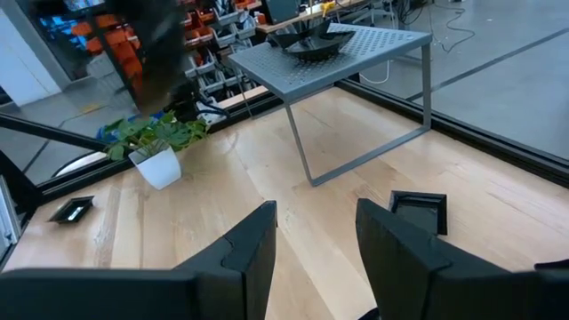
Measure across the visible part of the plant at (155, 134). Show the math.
Real span ≈ 18.1 cm
Edge pixels: (116, 141), (206, 127)
Span in pixels = √((206 − 116)² + (141 − 127)²) = 91 px
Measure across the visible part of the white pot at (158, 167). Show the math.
Real span ≈ 6.4 cm
Edge pixels: (141, 173), (174, 154)
Span in pixels = √((174 − 141)² + (173 − 154)²) = 38 px
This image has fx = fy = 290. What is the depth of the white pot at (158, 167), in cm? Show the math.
Distance from the camera = focal length × real span / span in pixels = 290 × 6.4 / 38 = 48.8 cm
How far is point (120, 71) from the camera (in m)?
2.352
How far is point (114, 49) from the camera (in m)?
2.266
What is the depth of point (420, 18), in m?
3.874
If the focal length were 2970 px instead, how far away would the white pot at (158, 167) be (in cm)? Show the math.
Distance from the camera = focal length × real span / span in pixels = 2970 × 6.4 / 38 = 500.2 cm
